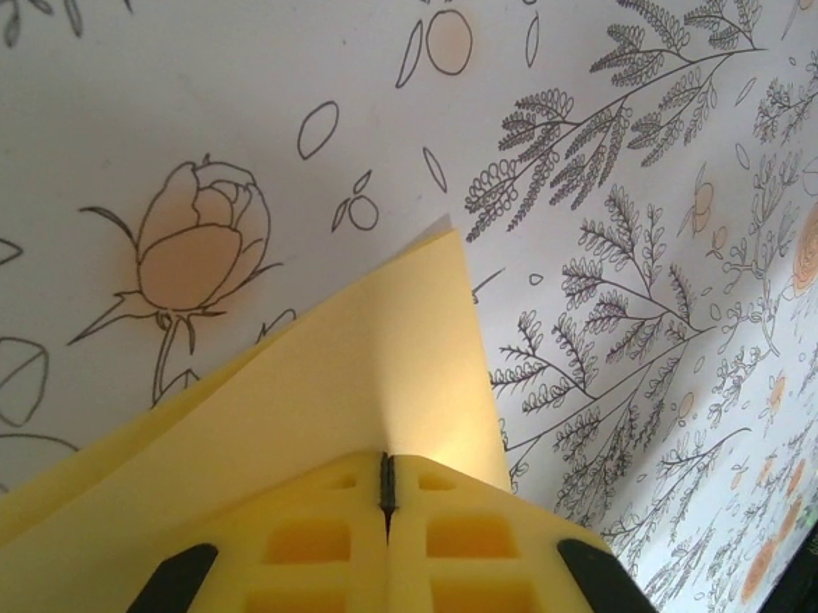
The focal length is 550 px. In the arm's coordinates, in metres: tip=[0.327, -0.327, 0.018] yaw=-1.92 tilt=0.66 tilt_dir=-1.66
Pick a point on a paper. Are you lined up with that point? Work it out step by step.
Paper: at (378, 372)
Spot straight below the gripper: (379, 476)
Error right in the picture ~ 0.000 m
Error up in the picture ~ 0.020 m
Picture right, in the arm's axes = (cos(yaw), sin(yaw)) = (cos(-1.92), sin(-1.92)) = (-0.342, -0.940)
Picture up, in the arm's axes = (-sin(yaw), cos(yaw)) = (0.940, -0.342)
Move = error right * picture right + error up * picture up = 0.000 * (-0.342, -0.940) + 0.020 * (0.940, -0.342) = (0.019, -0.007) m
New position = tip + move = (0.327, -0.327) + (0.019, -0.007) = (0.346, -0.334) m
Length of the move = sqrt(0.019**2 + (-0.007)**2) = 0.02025 m
Lined up (within 0.02 m)? 0.02025 >= 0.02, so no
